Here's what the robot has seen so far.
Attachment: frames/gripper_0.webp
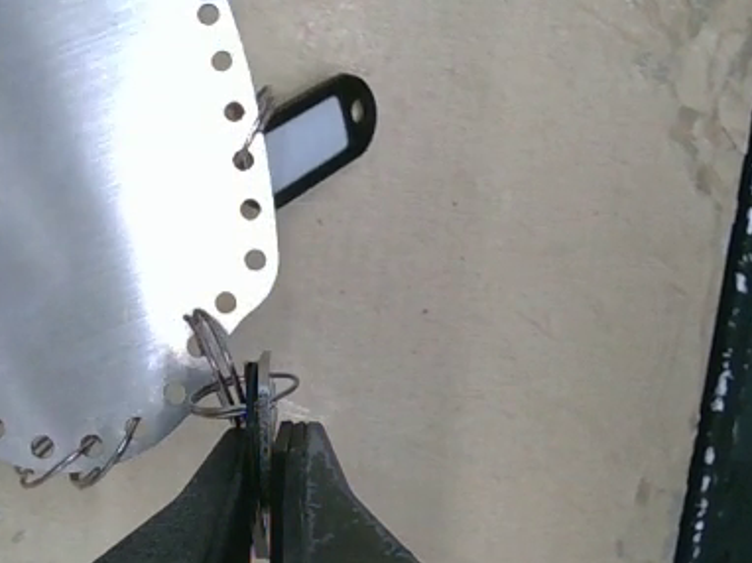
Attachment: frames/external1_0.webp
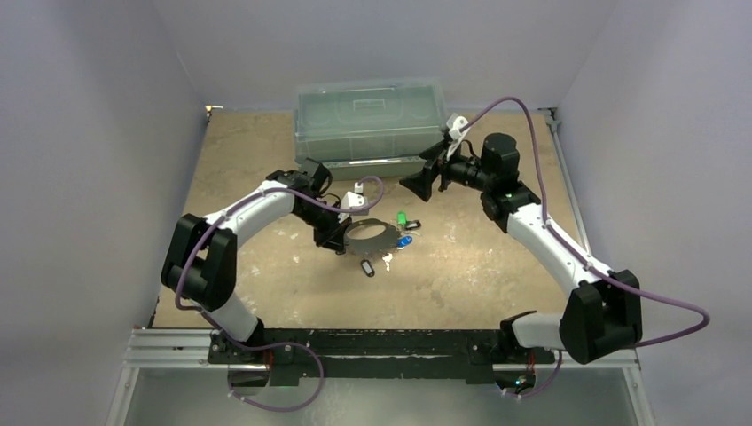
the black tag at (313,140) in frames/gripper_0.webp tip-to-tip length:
0.033m.
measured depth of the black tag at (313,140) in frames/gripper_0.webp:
0.213m.
